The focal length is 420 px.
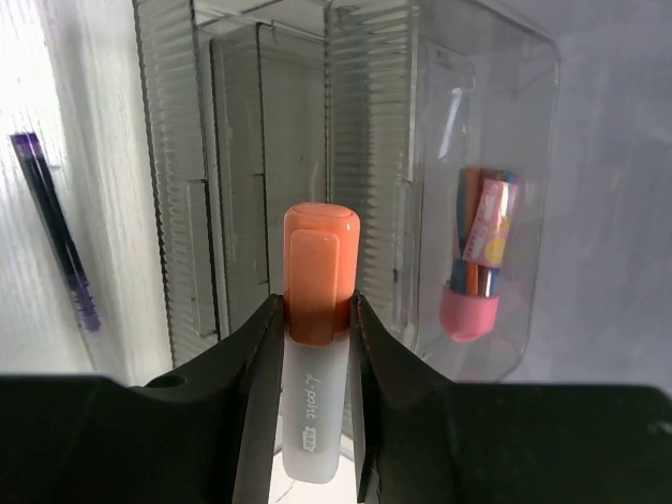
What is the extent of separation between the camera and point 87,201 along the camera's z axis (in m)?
0.236

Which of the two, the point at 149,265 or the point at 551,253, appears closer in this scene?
the point at 149,265

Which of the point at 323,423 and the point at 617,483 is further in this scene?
the point at 323,423

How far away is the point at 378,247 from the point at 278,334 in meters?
0.097

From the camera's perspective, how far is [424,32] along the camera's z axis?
18.3 cm

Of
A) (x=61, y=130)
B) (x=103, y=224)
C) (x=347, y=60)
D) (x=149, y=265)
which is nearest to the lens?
(x=347, y=60)

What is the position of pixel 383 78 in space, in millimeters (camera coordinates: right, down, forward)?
(21, -78, 190)

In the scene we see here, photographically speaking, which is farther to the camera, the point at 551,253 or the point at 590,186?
the point at 551,253

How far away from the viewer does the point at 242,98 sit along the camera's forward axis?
0.259m

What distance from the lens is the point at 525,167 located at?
0.324 m

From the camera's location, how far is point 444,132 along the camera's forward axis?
309mm

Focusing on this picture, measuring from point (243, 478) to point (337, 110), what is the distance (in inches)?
6.87

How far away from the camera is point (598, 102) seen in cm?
31.3

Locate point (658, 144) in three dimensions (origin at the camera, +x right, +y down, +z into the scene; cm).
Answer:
(22.6, -7.5, 29.2)

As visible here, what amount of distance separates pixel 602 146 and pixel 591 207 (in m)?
0.046

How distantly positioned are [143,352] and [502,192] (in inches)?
10.52

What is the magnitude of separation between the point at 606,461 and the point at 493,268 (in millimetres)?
290

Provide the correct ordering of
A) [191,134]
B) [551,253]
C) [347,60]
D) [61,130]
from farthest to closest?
[551,253] > [61,130] > [347,60] > [191,134]

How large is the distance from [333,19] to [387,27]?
32 millimetres

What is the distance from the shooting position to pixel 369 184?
0.204 metres

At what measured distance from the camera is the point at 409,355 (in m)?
0.091

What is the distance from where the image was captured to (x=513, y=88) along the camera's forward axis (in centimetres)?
31.7

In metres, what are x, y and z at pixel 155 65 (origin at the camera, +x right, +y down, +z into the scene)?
(-0.078, -0.081, 0.182)
